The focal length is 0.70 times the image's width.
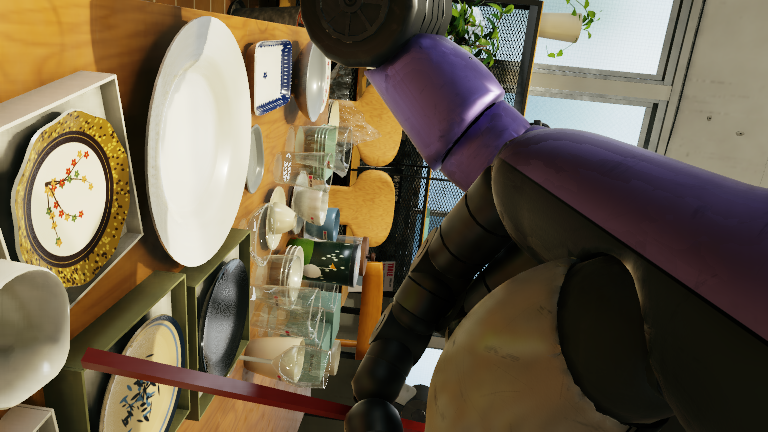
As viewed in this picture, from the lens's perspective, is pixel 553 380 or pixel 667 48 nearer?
pixel 553 380

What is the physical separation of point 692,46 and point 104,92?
10.980 ft

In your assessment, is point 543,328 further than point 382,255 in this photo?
No

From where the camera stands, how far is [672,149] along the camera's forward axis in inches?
126.09

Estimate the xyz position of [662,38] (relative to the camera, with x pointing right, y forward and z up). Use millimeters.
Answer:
(1564, 3067, 997)

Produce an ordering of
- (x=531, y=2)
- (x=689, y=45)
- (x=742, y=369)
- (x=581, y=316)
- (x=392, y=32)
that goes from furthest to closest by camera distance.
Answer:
(x=689, y=45)
(x=531, y=2)
(x=392, y=32)
(x=581, y=316)
(x=742, y=369)

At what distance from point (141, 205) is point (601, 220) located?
517 millimetres

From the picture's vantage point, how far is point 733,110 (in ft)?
10.195

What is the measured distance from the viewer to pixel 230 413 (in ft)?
3.045

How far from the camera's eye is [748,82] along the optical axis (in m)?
3.058

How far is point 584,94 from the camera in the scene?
3160mm

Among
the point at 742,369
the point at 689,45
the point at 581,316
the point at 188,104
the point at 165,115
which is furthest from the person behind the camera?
the point at 689,45

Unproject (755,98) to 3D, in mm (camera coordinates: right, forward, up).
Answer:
(2093, 3078, 662)

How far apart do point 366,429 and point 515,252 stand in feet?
0.334

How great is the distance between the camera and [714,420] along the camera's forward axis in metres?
0.092

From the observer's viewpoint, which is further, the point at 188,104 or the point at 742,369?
the point at 188,104

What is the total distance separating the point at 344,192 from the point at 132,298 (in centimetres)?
216.7

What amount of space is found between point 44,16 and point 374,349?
0.338 metres

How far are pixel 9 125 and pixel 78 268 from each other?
0.426ft

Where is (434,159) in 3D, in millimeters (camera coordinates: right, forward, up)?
(46, 497, 51)

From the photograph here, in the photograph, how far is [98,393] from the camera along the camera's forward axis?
483mm

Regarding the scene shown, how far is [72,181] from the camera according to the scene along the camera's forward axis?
15.88 inches

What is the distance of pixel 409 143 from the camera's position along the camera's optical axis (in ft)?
10.832
